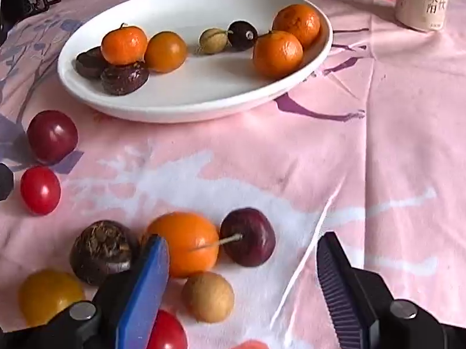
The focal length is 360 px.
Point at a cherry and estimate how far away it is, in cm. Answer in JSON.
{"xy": [249, 238], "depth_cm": 17.1}
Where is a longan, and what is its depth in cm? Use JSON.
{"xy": [208, 296], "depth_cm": 15.1}
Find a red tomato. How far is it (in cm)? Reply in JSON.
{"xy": [40, 191], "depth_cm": 20.3}
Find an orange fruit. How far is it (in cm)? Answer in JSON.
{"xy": [186, 243], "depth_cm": 16.6}
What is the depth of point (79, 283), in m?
0.176
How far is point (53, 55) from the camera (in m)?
0.375
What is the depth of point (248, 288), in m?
0.175
